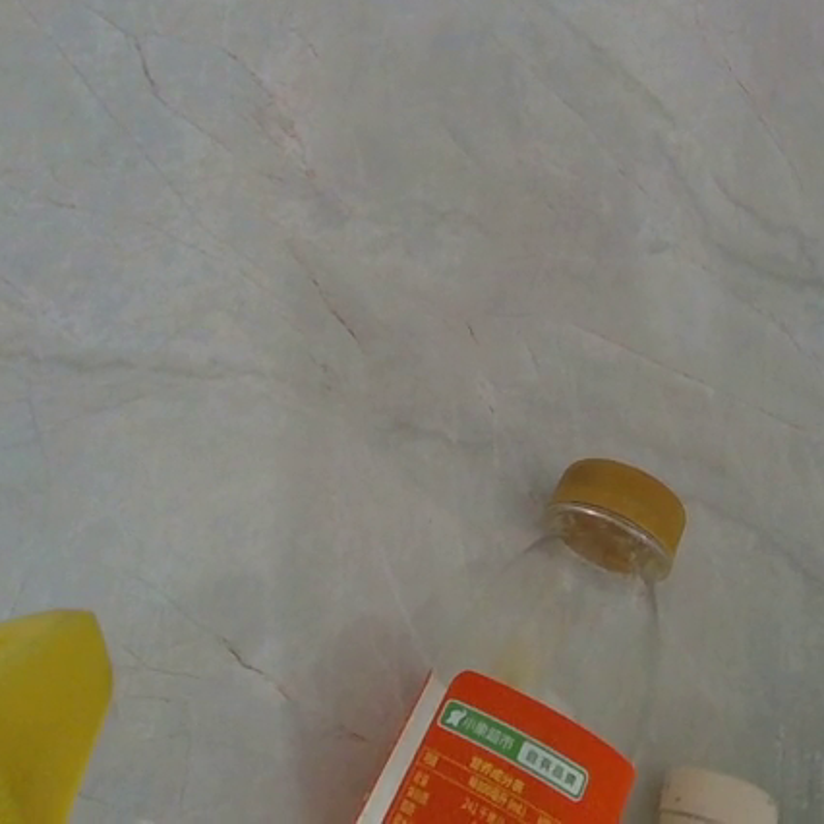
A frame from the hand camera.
> To bring the white cap at pixel <699, 795> to the middle of the view, should the viewport pan right or left?
Right.
> The white cap at pixel <699, 795> would end up on which side, right or left, if the picture were turned through 360°?
Right.
